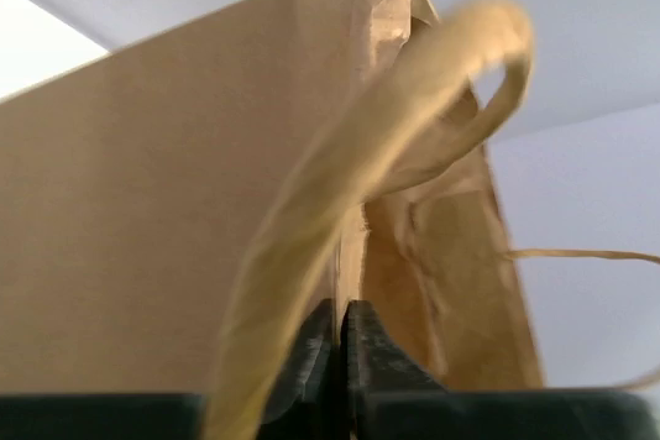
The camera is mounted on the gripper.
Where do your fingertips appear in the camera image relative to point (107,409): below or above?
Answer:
Above
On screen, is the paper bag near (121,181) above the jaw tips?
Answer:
Yes
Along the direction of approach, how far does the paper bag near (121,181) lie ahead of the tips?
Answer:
5.3cm
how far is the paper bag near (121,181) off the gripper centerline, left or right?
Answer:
Left by 8.5cm
